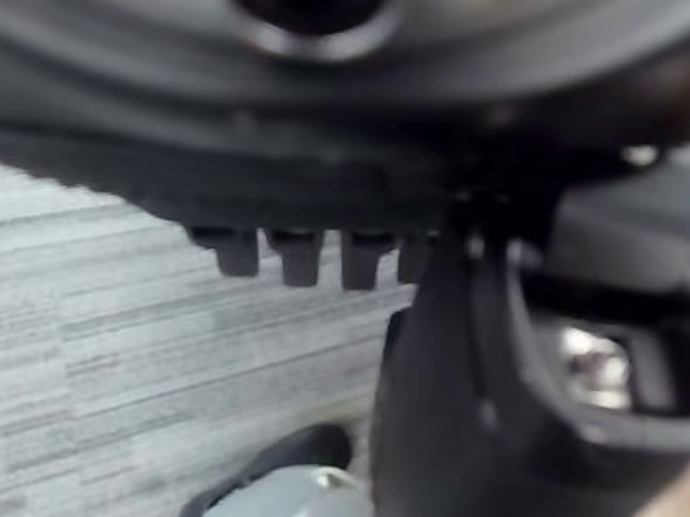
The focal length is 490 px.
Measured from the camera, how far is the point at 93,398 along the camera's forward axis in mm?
510

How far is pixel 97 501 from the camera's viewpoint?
48.1cm

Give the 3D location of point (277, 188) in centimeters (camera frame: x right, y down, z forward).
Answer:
(-0.9, -0.9, 6.5)

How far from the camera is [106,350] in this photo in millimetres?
528

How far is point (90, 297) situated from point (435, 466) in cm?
56.2

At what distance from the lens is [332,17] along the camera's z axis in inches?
1.90

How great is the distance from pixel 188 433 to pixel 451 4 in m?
0.548

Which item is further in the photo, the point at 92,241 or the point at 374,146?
the point at 92,241

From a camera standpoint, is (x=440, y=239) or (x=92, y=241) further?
(x=92, y=241)

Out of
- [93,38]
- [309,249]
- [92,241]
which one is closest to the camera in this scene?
[93,38]

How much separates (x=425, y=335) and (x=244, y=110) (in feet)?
0.120

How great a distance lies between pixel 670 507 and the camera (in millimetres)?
596

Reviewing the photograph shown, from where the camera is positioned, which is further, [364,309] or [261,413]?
[364,309]

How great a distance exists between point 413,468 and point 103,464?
1.729 feet

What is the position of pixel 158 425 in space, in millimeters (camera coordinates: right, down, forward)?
(-198, 179, 515)

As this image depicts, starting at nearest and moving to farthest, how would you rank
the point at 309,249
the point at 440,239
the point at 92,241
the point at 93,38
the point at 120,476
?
the point at 93,38
the point at 440,239
the point at 309,249
the point at 120,476
the point at 92,241

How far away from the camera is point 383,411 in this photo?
8.2 centimetres

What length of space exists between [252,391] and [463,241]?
0.524 m

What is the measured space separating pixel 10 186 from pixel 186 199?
0.610 metres

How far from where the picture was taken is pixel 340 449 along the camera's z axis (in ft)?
1.784

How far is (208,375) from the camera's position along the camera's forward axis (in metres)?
0.542

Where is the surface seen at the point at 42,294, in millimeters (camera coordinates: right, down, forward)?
(-325, 40, 533)

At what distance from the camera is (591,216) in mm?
52
